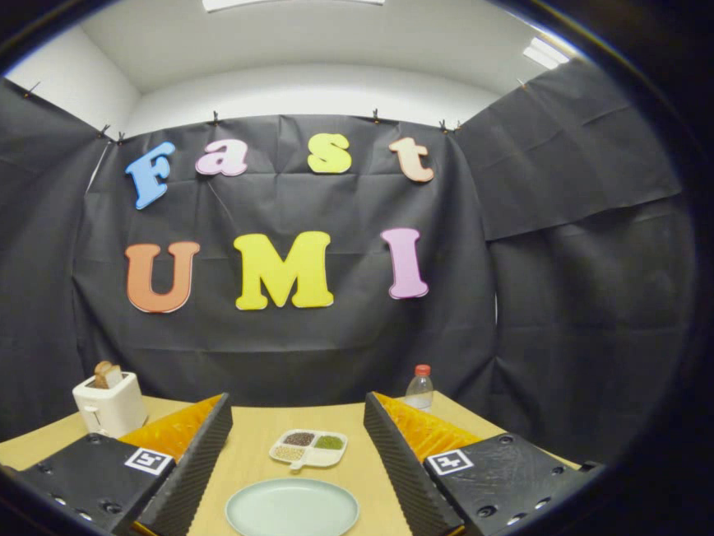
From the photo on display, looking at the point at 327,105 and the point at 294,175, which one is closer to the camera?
the point at 294,175

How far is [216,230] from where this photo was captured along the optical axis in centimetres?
86.2

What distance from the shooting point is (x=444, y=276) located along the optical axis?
103.9 centimetres

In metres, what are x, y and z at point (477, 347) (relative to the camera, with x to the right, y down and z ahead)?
(0.517, 0.362, 0.975)

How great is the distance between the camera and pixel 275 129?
3.126 feet

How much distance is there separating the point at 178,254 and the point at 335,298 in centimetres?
60.7

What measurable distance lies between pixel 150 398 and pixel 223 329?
0.410 metres

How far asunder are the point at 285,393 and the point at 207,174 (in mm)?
1001

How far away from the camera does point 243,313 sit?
2.772 ft

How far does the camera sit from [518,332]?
0.879 meters

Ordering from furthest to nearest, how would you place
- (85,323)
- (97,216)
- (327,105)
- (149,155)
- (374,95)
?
(374,95), (327,105), (149,155), (97,216), (85,323)

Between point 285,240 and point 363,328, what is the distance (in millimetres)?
460

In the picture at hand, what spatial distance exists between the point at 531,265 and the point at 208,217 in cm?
123.8

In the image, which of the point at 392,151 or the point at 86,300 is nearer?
the point at 86,300

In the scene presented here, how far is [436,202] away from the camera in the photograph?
3.499ft

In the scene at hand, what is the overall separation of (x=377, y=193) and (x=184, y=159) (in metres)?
0.820

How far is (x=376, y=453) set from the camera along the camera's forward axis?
1.464 feet

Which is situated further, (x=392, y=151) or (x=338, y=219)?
(x=392, y=151)

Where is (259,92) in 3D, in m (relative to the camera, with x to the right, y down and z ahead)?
(-0.419, -1.024, 0.971)

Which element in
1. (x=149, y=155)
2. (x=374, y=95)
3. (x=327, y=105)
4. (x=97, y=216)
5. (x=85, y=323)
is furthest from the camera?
(x=374, y=95)

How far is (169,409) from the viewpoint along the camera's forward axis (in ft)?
1.766

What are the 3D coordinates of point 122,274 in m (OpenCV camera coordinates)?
(-0.867, 0.013, 0.703)

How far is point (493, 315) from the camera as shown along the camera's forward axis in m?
1.004
